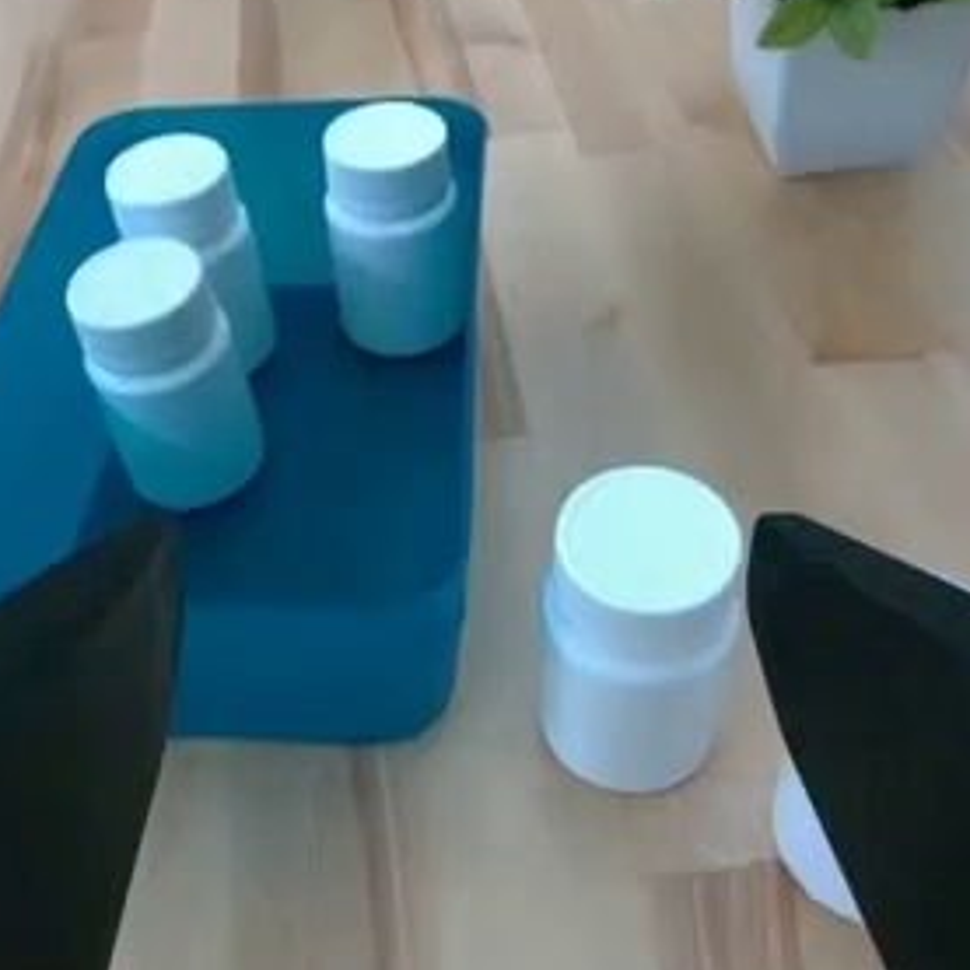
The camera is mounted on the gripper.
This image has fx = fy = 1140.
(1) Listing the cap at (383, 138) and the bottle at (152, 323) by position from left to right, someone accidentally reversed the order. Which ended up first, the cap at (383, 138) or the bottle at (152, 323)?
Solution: The cap
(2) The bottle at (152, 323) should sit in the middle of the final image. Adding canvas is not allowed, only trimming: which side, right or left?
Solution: Right
